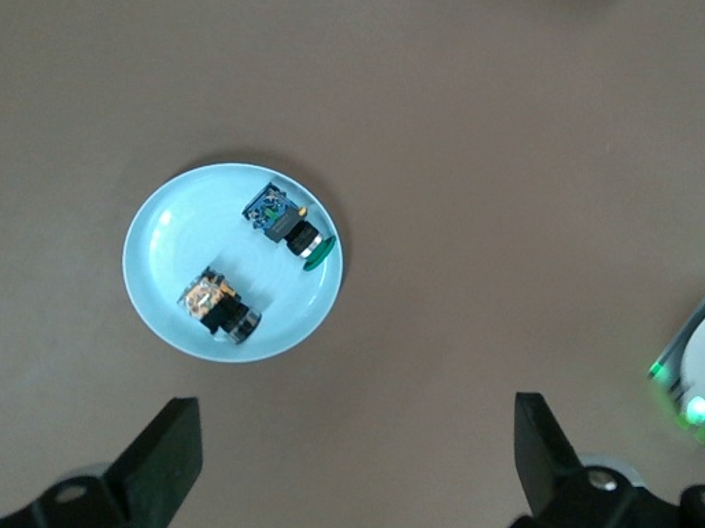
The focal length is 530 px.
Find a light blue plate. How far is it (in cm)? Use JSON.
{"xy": [189, 226], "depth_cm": 46.1}
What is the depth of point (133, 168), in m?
0.442
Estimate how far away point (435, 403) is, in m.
0.557
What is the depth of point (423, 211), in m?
0.497
